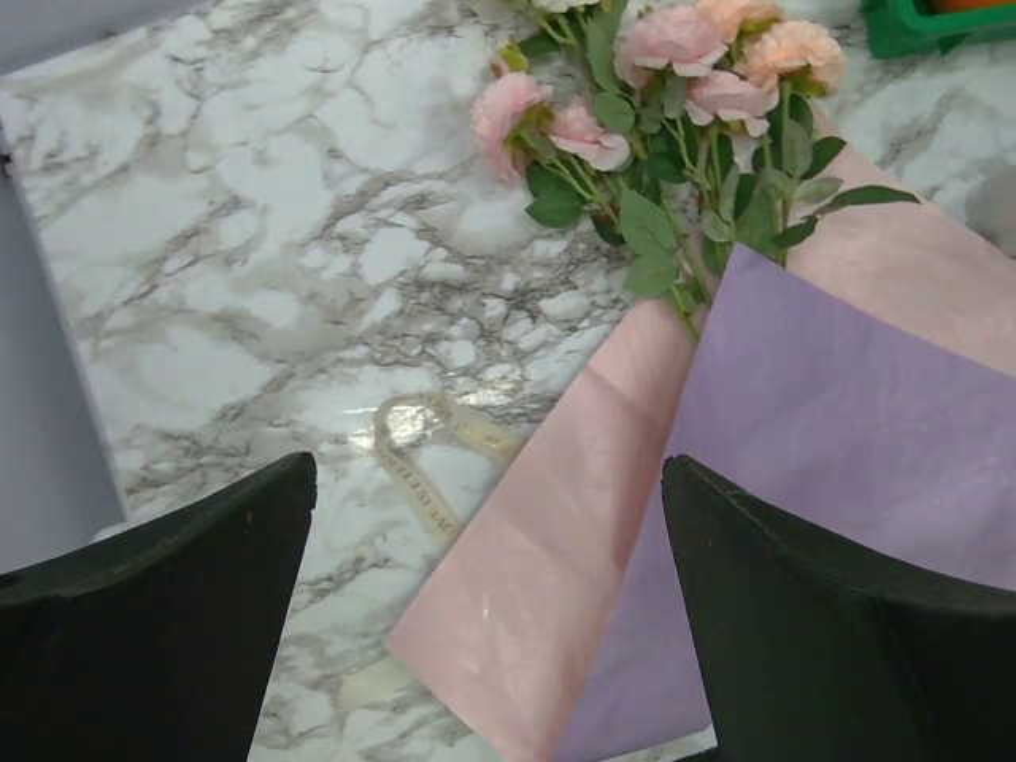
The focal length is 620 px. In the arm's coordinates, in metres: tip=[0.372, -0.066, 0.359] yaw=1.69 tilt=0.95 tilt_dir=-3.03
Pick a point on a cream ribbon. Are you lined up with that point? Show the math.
Cream ribbon: at (473, 429)
Going straight down, the gripper lands at: (503, 445)
Gap right in the picture: about -0.024 m
Gap up in the picture: about 0.013 m
Picture right, in the arm's axes = (cos(yaw), sin(yaw)) = (cos(1.69), sin(1.69)) = (-0.119, 0.993)
Picture up, in the arm's axes = (-sin(yaw), cos(yaw)) = (-0.993, -0.119)
Move = gap right * picture right + gap up * picture up = -0.024 * (-0.119, 0.993) + 0.013 * (-0.993, -0.119) = (-0.010, -0.025) m
Goal = tip + move = (0.372, -0.066) + (-0.010, -0.025) = (0.362, -0.091) m
Length of the move = sqrt((-0.010)^2 + (-0.025)^2) = 0.027 m
Lined up (within 0.02 m)? 0.027 >= 0.02, so no
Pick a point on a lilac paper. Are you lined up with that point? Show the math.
Lilac paper: at (865, 429)
Going straight down, the gripper lands at: (503, 445)
Gap right in the picture: about 0.282 m
Gap up in the picture: about 0.011 m
Picture right, in the arm's axes = (cos(yaw), sin(yaw)) = (cos(1.69), sin(1.69)) = (-0.119, 0.993)
Picture up, in the arm's axes = (-sin(yaw), cos(yaw)) = (-0.993, -0.119)
Move = gap right * picture right + gap up * picture up = 0.282 * (-0.119, 0.993) + 0.011 * (-0.993, -0.119) = (-0.044, 0.279) m
Goal = tip + move = (0.372, -0.066) + (-0.044, 0.279) = (0.328, 0.213) m
Length of the move = sqrt((-0.044)^2 + 0.279^2) = 0.282 m
Lined up (within 0.02 m)? 0.282 >= 0.02, so no
